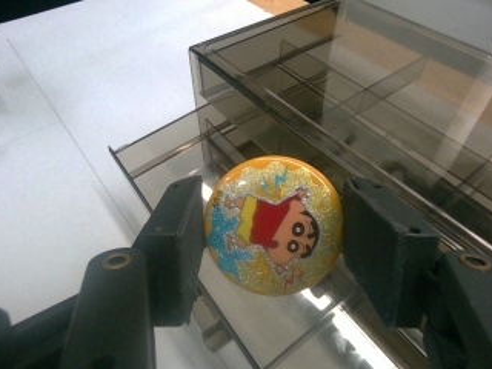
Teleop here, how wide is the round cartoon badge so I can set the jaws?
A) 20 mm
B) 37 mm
B) 37 mm
